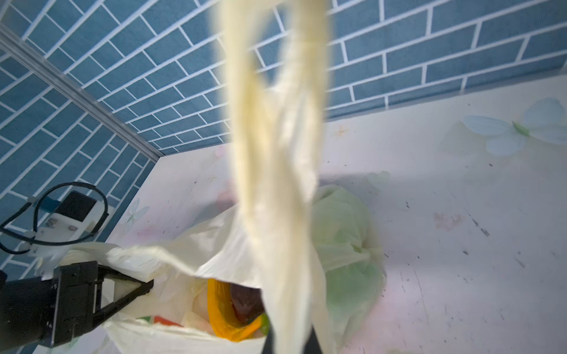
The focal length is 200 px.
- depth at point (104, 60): 47.8 centimeters
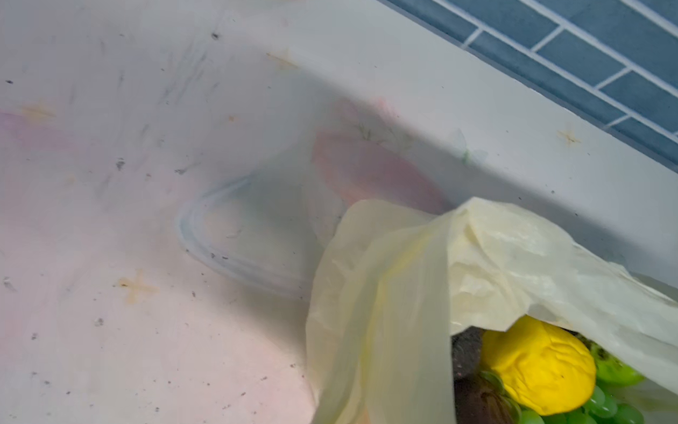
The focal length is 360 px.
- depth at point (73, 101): 24.2 centimeters
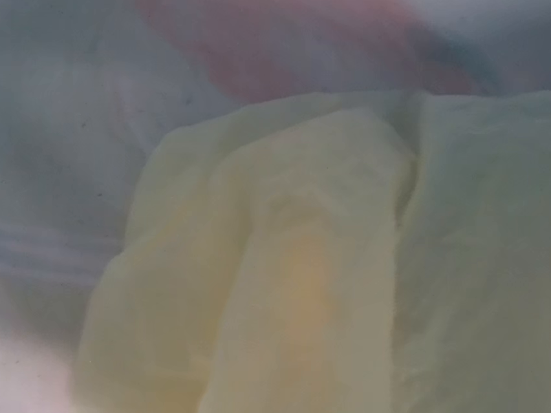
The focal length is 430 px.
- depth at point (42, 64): 16.1 centimeters
